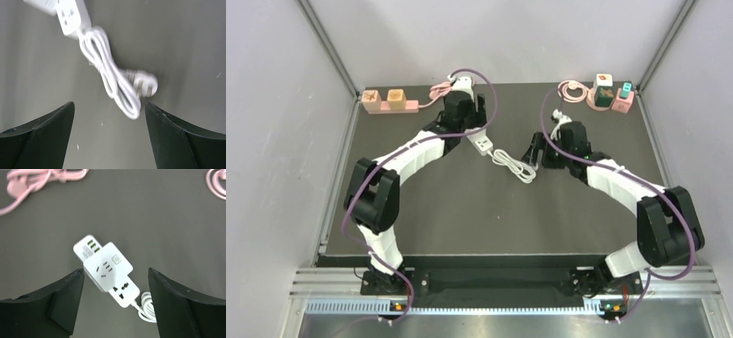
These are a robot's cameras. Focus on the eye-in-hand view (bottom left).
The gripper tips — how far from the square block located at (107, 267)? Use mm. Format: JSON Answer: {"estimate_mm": 126}
